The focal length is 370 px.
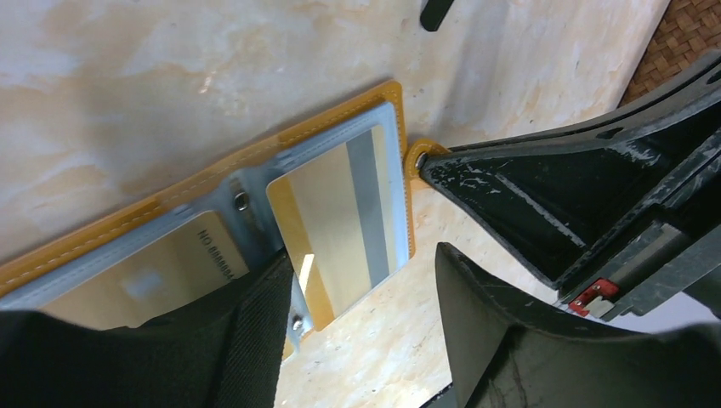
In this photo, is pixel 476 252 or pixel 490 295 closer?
pixel 490 295

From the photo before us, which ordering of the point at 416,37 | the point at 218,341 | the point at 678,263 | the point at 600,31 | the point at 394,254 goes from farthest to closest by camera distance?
the point at 600,31
the point at 394,254
the point at 416,37
the point at 678,263
the point at 218,341

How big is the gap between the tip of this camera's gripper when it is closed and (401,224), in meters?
0.046

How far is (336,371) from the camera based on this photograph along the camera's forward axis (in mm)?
218

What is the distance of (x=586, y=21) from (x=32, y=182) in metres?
0.305

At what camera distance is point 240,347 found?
8.5 cm

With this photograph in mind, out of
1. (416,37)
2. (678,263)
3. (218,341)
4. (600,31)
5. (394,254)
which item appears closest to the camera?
(218,341)

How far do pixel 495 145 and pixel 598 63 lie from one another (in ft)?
0.620

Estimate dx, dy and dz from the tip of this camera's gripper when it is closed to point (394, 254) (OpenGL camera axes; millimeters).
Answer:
(15, -8, -48)

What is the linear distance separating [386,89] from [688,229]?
0.119 meters

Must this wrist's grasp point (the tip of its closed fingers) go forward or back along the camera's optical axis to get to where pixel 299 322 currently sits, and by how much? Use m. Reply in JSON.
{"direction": "forward", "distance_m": 0.020}

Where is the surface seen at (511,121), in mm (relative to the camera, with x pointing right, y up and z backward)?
(92, 52, -233)

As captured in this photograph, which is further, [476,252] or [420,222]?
[476,252]

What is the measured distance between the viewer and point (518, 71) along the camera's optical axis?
0.216 meters

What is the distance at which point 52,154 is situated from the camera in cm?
9.1

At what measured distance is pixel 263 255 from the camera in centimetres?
14.2

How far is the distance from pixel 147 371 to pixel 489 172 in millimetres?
148

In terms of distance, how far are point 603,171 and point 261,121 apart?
129 mm

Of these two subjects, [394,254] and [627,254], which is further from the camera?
[394,254]

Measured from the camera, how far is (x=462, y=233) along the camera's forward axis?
9.91 inches

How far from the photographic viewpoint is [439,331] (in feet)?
0.966

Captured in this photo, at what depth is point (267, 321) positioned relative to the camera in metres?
0.108

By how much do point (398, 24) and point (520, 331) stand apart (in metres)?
0.123

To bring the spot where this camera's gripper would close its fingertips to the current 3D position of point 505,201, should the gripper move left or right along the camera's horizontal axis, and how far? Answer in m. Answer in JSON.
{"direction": "right", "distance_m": 0.063}

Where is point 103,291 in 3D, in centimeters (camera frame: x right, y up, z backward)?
(-7.8, -2.6, -10.8)

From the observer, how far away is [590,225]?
0.494 ft

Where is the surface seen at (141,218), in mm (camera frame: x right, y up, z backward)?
(-67, -4, -109)
